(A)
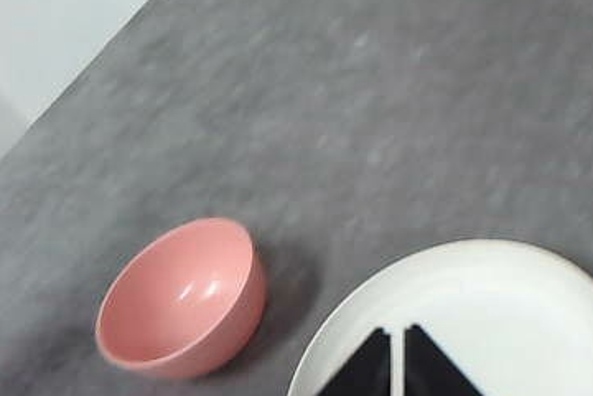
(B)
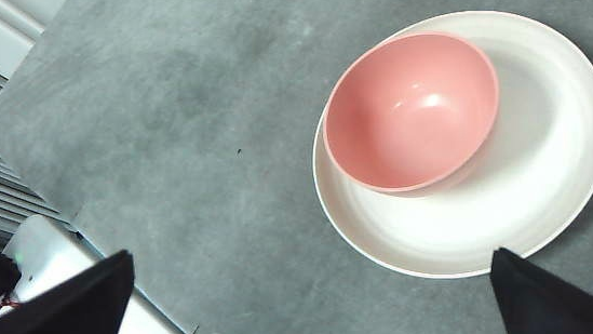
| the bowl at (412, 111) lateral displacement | 3.1 inches to the right |
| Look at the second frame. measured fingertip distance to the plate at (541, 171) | 9.7 inches |
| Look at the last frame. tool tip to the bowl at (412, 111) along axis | 10.4 inches |
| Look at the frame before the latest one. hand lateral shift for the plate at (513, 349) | 2.7 inches to the right |
